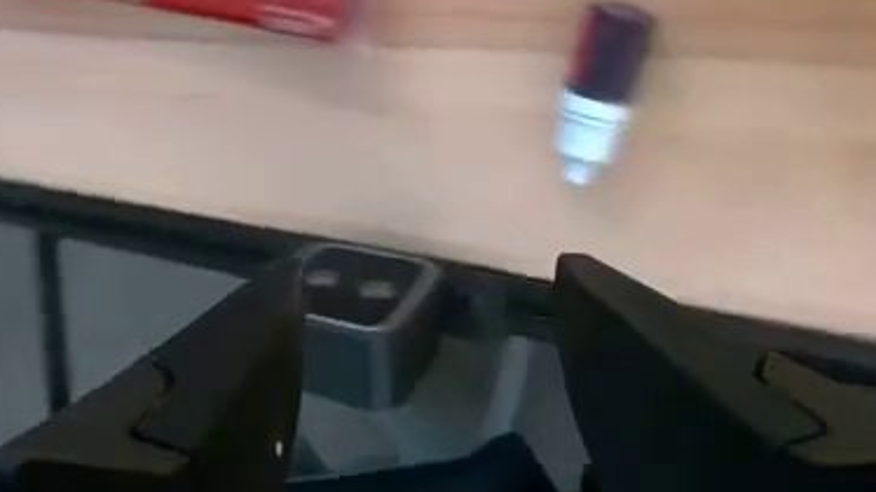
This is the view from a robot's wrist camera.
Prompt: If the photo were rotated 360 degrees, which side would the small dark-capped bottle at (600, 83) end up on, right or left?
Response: right

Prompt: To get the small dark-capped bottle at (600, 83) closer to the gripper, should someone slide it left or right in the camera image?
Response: left

